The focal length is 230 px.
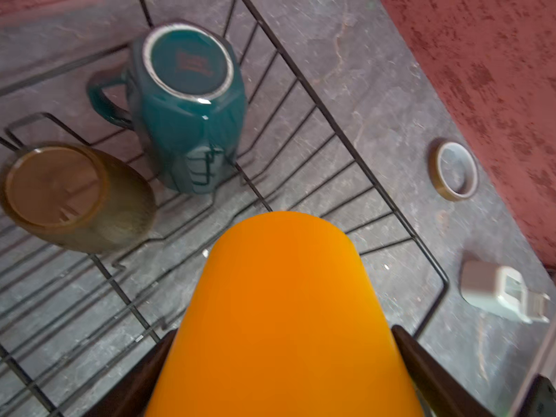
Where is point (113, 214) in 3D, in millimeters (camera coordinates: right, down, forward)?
(-105, 3, 153)

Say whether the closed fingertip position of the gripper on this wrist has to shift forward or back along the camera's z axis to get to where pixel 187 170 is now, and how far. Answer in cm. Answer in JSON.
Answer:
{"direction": "forward", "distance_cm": 7.7}

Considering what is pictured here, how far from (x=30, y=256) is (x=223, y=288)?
0.240m

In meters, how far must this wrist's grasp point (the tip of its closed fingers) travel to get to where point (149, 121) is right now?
0.129

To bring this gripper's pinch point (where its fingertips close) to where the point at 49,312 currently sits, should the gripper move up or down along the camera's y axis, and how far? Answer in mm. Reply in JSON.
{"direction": "down", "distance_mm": 33}

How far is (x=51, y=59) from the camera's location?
23.9 centimetres

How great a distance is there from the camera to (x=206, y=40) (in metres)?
0.138

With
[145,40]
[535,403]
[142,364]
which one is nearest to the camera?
[142,364]

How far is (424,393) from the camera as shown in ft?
0.244

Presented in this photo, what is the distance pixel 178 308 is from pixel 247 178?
142 millimetres

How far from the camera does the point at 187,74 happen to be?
0.132 meters

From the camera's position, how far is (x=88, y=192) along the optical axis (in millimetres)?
139

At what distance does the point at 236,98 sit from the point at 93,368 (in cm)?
24.4

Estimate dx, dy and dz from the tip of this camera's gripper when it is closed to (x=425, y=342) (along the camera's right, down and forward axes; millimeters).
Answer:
(198, 119, 218)

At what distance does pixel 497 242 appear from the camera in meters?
0.383

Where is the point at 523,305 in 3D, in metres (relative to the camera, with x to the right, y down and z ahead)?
(0.354, 0.131, 0.329)

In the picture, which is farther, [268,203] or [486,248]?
[486,248]

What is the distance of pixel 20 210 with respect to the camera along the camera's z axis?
128 millimetres

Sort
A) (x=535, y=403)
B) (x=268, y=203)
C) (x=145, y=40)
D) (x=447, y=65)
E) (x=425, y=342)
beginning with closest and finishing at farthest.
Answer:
(x=145, y=40), (x=268, y=203), (x=425, y=342), (x=535, y=403), (x=447, y=65)

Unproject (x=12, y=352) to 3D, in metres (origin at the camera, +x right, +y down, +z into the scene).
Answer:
(-0.215, 0.109, 0.196)

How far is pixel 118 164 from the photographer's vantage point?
0.166 metres

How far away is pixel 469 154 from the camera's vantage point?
0.376 metres

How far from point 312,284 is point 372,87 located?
374 millimetres

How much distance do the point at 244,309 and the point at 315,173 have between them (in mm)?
257

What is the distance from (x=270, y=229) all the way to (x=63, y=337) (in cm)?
23.5

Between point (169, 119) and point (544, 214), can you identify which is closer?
point (169, 119)

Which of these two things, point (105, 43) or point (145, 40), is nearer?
point (145, 40)
